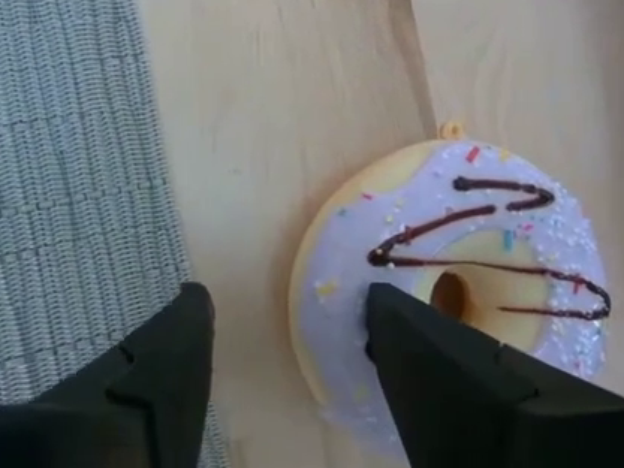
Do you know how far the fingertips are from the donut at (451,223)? About 0.041 m.
